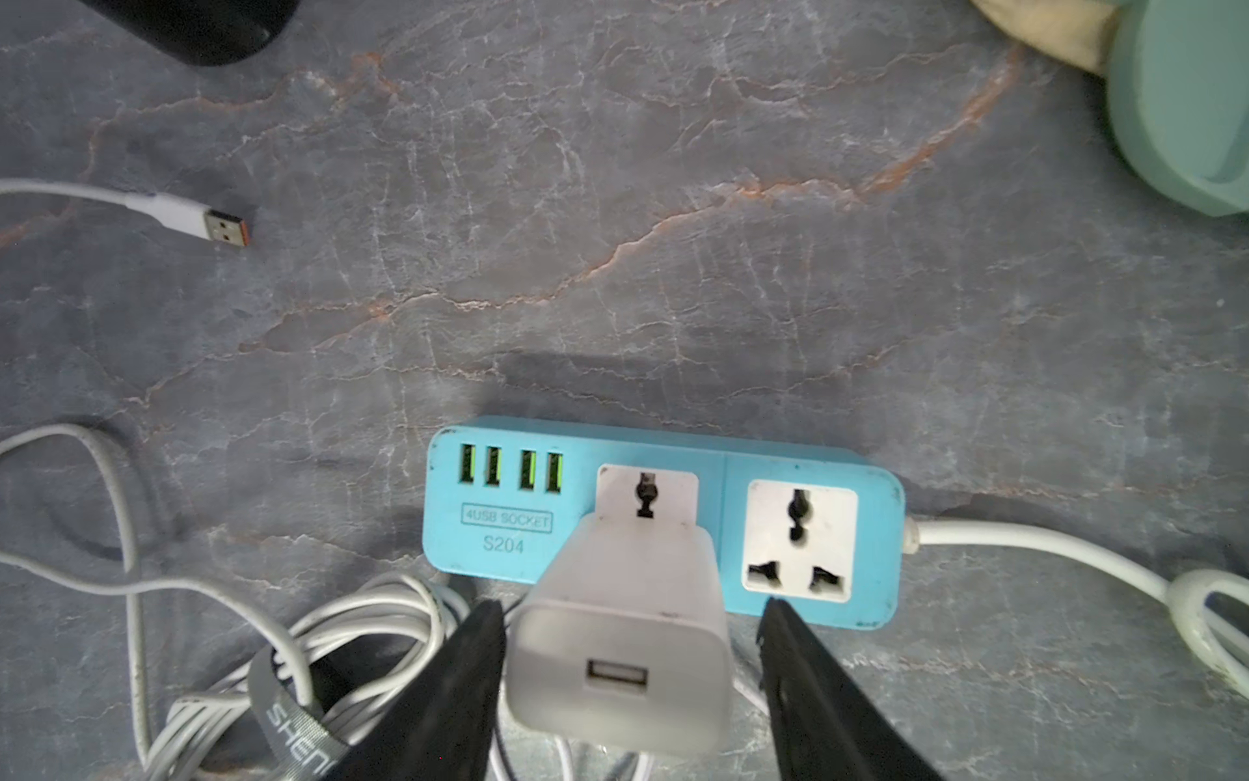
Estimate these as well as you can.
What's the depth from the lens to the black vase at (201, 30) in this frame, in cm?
17.9cm
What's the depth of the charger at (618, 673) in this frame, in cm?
8.3cm
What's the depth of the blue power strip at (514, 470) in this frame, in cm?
15.0cm
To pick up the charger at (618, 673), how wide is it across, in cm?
4.0cm
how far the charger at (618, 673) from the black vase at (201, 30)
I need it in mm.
271mm
